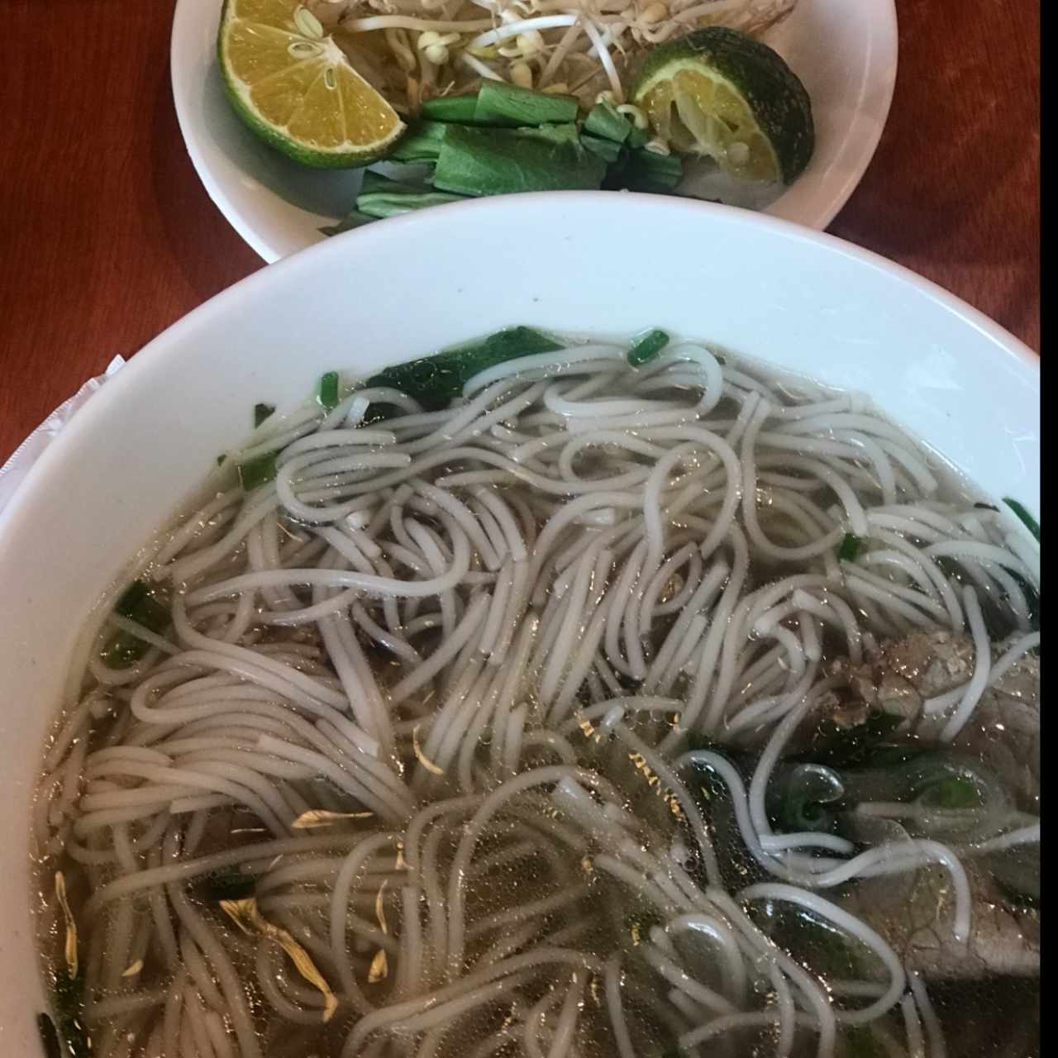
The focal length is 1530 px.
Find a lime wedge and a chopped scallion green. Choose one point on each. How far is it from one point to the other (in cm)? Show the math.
Lime wedge: pixel (729, 105), depth ≈ 37.0 cm
Chopped scallion green: pixel (650, 172), depth ≈ 38.8 cm
Gap in the image plane ≈ 2.1 cm
Depth gap = 38.8 - 37.0 = 1.8 cm
Straight-line distance = √(gap in the image plane² + depth gap²) = √(2.1² + 1.8²) = 2.8 cm
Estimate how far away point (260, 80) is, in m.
0.376
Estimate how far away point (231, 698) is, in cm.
33.1
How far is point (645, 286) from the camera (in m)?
0.338
